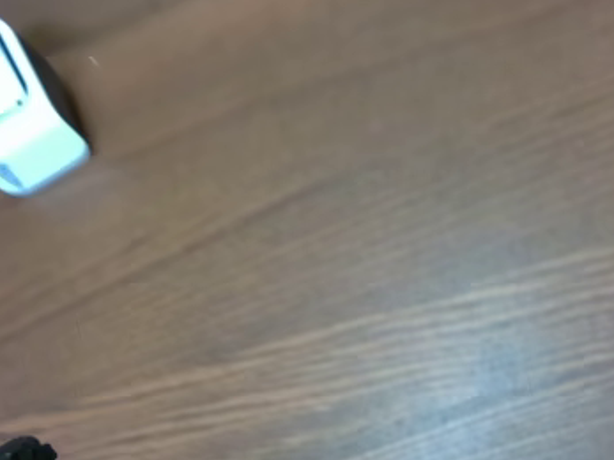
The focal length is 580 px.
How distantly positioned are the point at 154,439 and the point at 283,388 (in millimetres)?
103

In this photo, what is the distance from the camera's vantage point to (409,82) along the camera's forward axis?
464 mm

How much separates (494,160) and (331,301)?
0.515ft

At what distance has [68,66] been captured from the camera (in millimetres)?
606

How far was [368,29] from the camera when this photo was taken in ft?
1.637

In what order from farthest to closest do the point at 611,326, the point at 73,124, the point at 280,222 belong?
the point at 73,124 > the point at 280,222 > the point at 611,326

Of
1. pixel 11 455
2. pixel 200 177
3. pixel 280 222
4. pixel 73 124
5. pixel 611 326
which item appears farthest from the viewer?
pixel 73 124

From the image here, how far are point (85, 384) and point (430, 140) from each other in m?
0.325

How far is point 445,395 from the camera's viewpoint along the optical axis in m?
0.360

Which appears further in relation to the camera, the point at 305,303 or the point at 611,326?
the point at 305,303

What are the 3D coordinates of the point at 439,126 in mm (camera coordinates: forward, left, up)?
(438, -103, 79)

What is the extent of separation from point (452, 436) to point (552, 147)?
0.701 feet

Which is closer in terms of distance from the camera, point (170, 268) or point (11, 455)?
point (11, 455)

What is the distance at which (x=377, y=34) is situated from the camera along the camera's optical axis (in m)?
0.493

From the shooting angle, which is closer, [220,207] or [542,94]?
[542,94]

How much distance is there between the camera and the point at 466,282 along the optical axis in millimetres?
384

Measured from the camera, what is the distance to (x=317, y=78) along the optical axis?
497 mm

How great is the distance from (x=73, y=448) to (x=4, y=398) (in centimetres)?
8.3

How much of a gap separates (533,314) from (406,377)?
0.093 metres

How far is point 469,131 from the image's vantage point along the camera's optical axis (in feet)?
1.405

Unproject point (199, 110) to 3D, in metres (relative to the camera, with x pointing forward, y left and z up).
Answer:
(0.525, 0.094, 0.105)

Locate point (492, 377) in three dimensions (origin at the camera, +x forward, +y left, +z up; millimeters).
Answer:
(354, -119, -95)

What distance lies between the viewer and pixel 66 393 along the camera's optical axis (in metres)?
0.455
